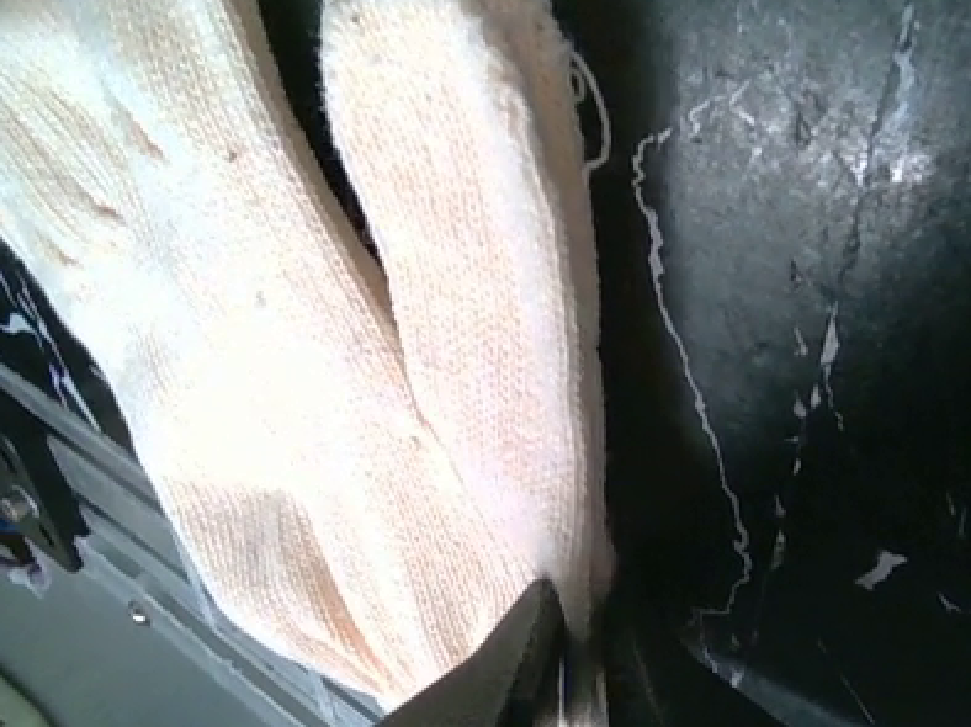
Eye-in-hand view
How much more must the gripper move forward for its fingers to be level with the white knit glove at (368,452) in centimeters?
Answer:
About 1.6 centimetres, forward only.
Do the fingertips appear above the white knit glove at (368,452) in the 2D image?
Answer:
No.
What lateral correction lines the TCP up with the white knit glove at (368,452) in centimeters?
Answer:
About 3.3 centimetres to the left, I think.
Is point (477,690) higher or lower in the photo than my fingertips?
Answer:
In the photo, point (477,690) appears lower than the fingertips.
